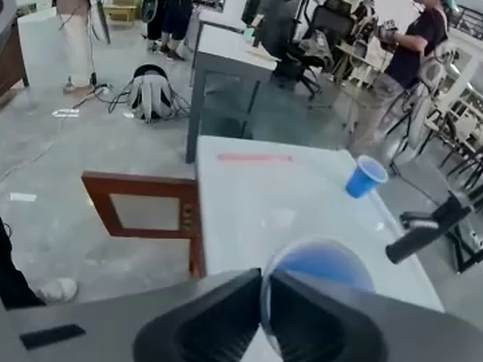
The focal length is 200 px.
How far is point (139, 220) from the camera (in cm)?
51.1
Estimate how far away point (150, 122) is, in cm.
148.3
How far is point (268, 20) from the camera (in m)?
2.009
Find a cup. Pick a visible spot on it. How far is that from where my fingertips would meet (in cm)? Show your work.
Where the fingertips would meet: pixel (256, 263), depth ≈ 10.7 cm
Cup: pixel (368, 174), depth ≈ 38.3 cm
Forward = object depth - fingertip depth = 38.3 - 10.7 = 27.6 cm
Right of the fingertips ≈ 20.8 cm
Down from the fingertips ≈ -4.1 cm
Distance = √(forward² + right² + down²) = √(27.6² + 20.8² + (-4.1)²) = 34.8 cm
